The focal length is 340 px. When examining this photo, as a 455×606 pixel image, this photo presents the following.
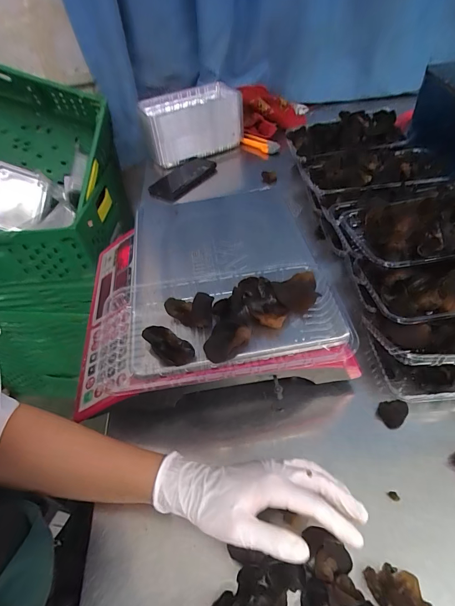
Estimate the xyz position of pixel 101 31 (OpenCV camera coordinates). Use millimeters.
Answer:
(-366, -783, 1018)

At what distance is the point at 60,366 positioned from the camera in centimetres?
119.6

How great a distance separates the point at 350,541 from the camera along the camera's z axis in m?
0.268

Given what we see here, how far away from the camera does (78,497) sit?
1.059ft

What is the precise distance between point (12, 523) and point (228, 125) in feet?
3.026

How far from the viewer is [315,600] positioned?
0.274 meters

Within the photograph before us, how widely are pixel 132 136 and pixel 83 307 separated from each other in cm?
53.8

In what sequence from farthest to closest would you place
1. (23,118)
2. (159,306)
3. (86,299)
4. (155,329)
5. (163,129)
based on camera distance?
(23,118) > (86,299) > (163,129) > (159,306) > (155,329)

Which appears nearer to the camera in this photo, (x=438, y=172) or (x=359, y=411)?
(x=359, y=411)

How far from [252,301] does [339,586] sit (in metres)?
0.255

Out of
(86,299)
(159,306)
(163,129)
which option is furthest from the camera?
(86,299)

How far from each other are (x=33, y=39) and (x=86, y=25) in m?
0.192

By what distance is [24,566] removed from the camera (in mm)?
227

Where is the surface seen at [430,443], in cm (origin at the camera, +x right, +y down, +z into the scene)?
(22.0, 15.3, 37.1)

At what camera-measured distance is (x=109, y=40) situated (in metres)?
1.023

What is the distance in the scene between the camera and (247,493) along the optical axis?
0.279 metres

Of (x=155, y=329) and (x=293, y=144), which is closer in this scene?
(x=155, y=329)

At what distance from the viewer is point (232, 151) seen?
94.7 cm

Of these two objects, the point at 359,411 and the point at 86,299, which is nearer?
the point at 359,411

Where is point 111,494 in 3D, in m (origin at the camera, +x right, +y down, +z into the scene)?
(-0.109, 0.180, 0.316)

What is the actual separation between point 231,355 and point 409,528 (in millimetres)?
227

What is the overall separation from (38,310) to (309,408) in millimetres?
929

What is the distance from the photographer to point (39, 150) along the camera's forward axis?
112.1 cm
